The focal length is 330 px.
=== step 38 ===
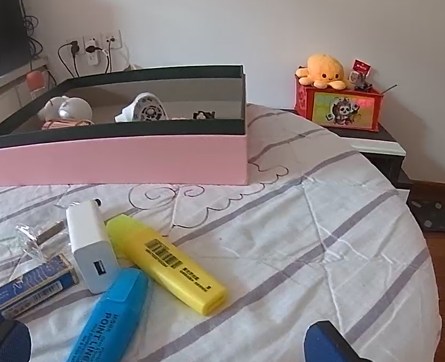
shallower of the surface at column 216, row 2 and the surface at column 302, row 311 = surface at column 302, row 311
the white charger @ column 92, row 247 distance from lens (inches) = 6.8
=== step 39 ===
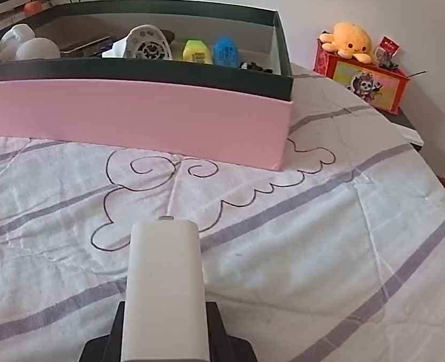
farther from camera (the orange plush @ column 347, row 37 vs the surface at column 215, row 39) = orange plush @ column 347, row 37
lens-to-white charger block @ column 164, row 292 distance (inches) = 3.4
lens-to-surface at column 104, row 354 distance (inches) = 2.9
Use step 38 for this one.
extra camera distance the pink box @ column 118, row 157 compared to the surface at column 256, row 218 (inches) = 1.5
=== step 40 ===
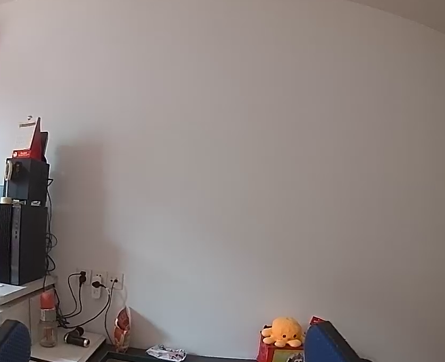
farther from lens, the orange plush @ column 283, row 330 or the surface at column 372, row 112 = surface at column 372, row 112
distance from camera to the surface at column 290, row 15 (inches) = 72.2
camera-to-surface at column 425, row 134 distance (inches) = 70.1
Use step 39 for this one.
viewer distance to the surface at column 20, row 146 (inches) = 7.6
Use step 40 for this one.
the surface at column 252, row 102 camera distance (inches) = 68.0
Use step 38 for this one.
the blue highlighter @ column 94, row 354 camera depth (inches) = 5.3
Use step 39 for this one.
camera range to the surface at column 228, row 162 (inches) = 7.8
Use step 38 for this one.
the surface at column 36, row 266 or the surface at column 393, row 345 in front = surface at column 393, row 345
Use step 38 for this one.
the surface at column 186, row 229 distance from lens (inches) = 9.2
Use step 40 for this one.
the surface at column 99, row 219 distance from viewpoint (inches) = 62.4
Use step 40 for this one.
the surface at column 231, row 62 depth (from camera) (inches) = 69.2
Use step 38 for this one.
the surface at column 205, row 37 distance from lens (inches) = 50.7
